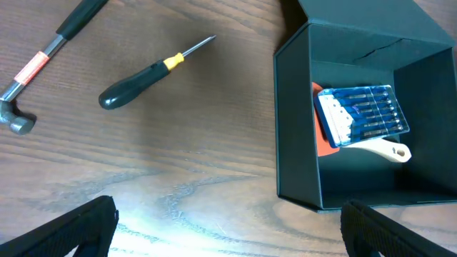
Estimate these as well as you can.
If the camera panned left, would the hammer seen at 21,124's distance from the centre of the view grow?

no

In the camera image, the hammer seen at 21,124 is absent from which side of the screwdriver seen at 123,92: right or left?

right

